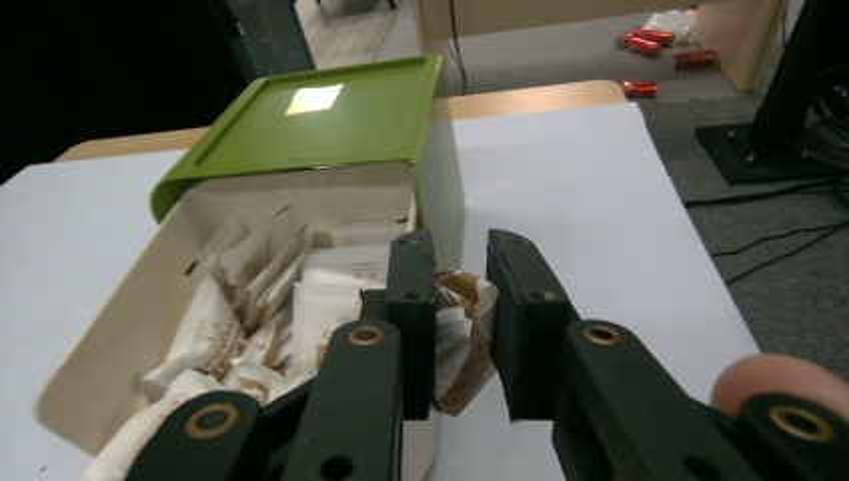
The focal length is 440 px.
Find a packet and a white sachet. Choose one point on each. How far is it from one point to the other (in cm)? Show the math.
Packet: pixel (207, 343), depth ≈ 21.8 cm
White sachet: pixel (325, 303), depth ≈ 21.1 cm
Gap in the image plane ≈ 6.5 cm
Depth gap = 21.8 - 21.1 = 0.7 cm
Distance = √(gap in the image plane² + depth gap²) = √(6.5² + 0.7²) = 6.5 cm
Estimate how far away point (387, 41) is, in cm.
238.8
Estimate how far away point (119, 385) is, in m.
0.190
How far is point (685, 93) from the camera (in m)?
1.616
